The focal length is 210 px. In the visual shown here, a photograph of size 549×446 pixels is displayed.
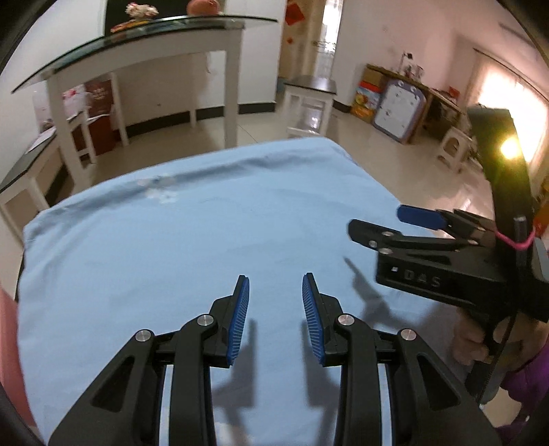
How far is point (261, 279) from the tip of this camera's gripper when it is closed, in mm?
35

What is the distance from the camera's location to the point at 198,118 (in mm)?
1586

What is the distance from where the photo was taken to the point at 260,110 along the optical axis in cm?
186.1

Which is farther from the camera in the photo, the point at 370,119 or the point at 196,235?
the point at 370,119

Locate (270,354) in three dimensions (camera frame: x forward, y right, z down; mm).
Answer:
(123, -3, 86)

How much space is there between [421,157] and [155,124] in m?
2.61

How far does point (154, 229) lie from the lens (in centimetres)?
18.4

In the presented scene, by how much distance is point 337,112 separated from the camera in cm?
228.7

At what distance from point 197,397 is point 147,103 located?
1902mm

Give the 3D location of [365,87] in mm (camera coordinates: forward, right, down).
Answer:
(1969, 1084, -1652)

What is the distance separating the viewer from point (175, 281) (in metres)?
0.15

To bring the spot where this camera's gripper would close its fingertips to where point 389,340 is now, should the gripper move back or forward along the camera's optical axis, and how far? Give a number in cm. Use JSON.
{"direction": "back", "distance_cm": 6.4}

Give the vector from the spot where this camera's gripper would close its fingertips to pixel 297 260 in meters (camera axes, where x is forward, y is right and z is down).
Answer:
(0.048, 0.019, -0.005)

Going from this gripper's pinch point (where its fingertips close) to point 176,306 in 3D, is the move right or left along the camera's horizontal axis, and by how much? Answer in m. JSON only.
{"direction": "left", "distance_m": 0.074}

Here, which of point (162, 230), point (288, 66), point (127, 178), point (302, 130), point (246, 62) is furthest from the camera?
point (288, 66)

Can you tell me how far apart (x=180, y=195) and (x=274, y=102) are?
6.734 ft

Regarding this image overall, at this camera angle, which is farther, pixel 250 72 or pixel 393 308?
pixel 250 72

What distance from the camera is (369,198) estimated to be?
0.808ft

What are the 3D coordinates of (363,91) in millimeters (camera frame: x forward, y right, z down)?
(2022, 1063, -1633)

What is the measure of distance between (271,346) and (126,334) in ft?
0.36

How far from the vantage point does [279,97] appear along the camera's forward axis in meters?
2.28

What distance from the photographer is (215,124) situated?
5.154 feet

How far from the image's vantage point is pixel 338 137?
1677 mm

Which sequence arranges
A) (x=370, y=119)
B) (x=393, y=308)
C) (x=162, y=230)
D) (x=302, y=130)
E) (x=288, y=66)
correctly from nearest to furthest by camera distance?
1. (x=393, y=308)
2. (x=162, y=230)
3. (x=302, y=130)
4. (x=370, y=119)
5. (x=288, y=66)

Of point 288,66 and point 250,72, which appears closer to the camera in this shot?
point 250,72

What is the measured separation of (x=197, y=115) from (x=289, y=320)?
1877 millimetres

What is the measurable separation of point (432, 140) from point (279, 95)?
244.2 cm
